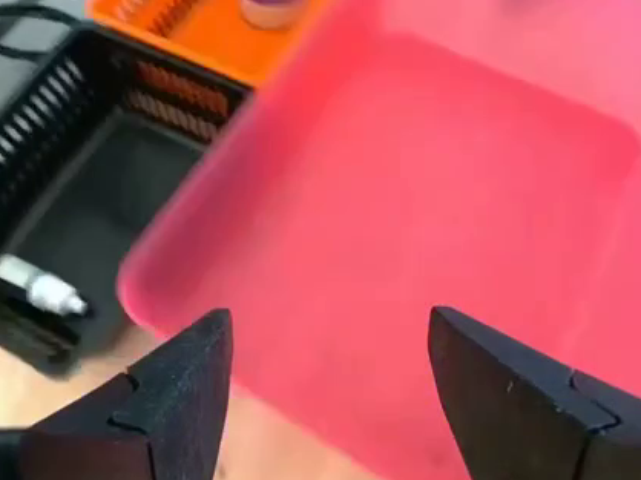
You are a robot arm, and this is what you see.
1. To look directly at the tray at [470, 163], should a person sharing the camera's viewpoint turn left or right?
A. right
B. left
A.
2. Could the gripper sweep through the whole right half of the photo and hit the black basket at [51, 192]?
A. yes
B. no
B.
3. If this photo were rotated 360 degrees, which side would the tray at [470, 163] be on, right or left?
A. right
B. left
A.
